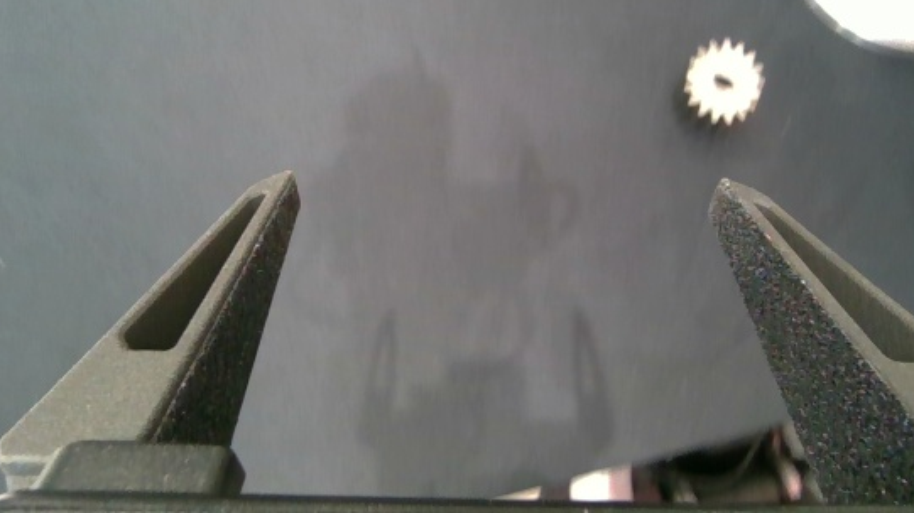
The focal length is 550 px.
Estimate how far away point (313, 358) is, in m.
0.299
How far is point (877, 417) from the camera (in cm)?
7.4
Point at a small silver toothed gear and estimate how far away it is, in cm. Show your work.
Location: (723, 80)
Edges: (688, 72), (760, 92)
Apparent size = √((760 - 688)² + (92 - 72)²) = 75 px
Physical size ≈ 4.1 cm
Depth = focal length × physical size / apparent size = 550 × 4.1 / 75 = 30.1 cm
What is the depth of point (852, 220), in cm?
31.4
